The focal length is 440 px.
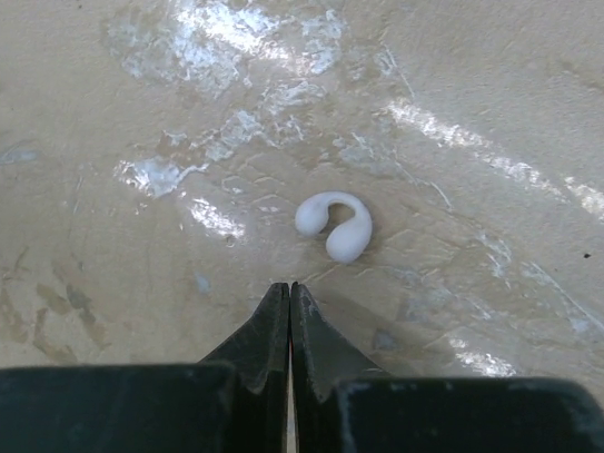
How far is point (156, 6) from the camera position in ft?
0.558

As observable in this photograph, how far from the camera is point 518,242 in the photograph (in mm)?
153

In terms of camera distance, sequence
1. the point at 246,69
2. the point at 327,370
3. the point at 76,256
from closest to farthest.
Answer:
the point at 327,370 → the point at 246,69 → the point at 76,256

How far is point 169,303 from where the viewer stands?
7.17 inches

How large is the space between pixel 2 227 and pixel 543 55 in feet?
0.750

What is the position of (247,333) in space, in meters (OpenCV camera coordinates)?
(-0.012, 0.024, 0.096)

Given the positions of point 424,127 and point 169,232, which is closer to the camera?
point 424,127

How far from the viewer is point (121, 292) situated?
18.6 centimetres

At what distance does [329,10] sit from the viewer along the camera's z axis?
0.158 m

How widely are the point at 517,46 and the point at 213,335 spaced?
15.4 centimetres

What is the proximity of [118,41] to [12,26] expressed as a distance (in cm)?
5.1

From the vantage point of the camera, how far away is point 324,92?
161 millimetres

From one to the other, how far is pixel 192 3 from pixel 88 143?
71 mm

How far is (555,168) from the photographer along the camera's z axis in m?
0.148

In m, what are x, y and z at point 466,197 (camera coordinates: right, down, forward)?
(0.058, -0.010, 0.155)

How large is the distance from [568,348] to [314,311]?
10.1cm

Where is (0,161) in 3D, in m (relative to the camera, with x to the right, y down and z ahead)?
(-0.134, -0.029, 0.192)

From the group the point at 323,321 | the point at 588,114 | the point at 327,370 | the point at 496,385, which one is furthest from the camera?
the point at 588,114

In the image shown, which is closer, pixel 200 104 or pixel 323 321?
pixel 323 321

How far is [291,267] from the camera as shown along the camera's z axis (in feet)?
0.558

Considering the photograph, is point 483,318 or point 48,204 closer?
point 483,318

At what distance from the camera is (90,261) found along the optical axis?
0.188m

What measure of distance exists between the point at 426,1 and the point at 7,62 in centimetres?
17.3
